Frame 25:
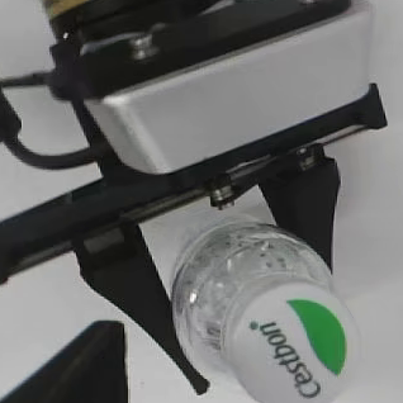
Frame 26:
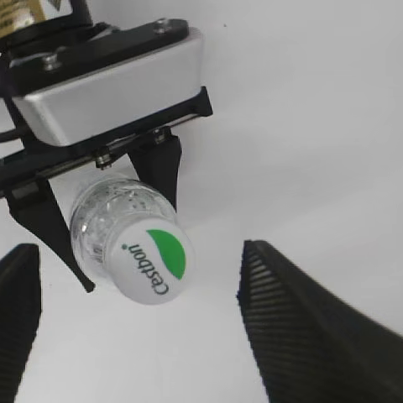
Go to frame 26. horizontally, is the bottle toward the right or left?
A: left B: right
A
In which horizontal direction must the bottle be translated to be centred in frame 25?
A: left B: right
A
